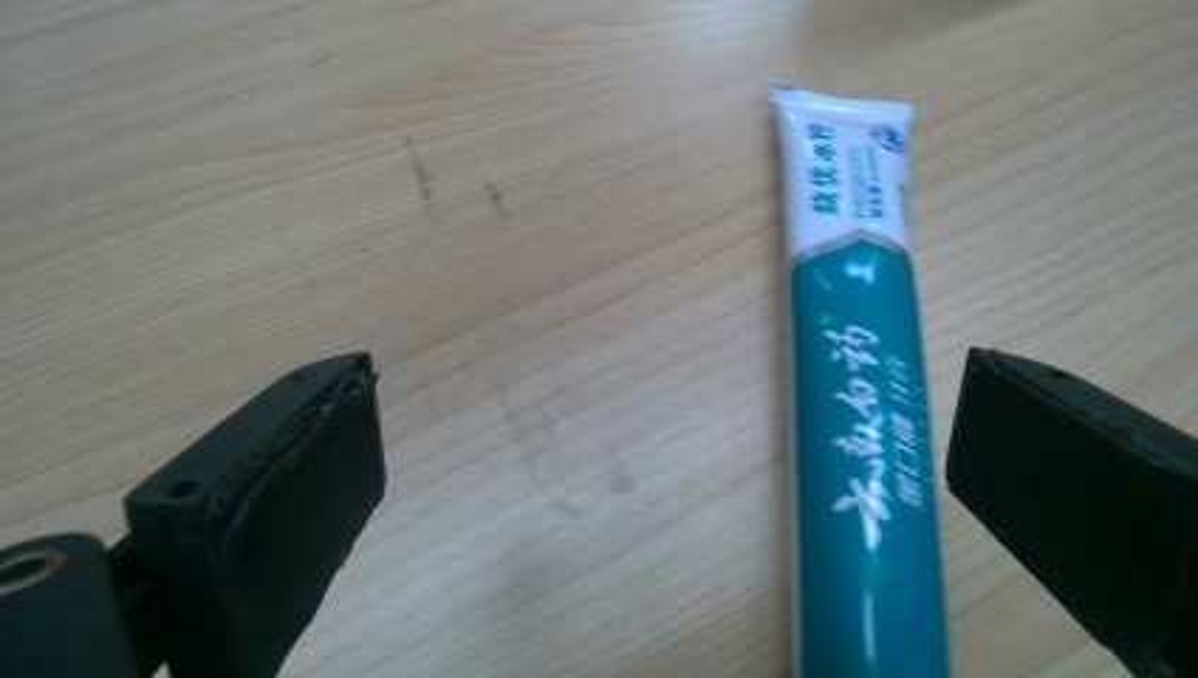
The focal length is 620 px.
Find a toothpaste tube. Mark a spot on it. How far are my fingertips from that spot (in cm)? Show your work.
Where the fingertips would meet: pixel (651, 379), depth ~ 11.4 cm
Toothpaste tube: pixel (854, 425), depth ~ 13.9 cm
Ahead = object depth - fingertip depth = 13.9 - 11.4 = 2.5 cm
Right of the fingertips ~ 4.8 cm
Down from the fingertips ~ 1.2 cm
Straight-line distance = sqrt(ahead**2 + right**2 + down**2) = sqrt(2.5**2 + 4.8**2 + 1.2**2) = 5.5 cm
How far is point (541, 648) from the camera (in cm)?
14.3
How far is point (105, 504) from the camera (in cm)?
16.3
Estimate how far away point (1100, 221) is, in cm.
18.8
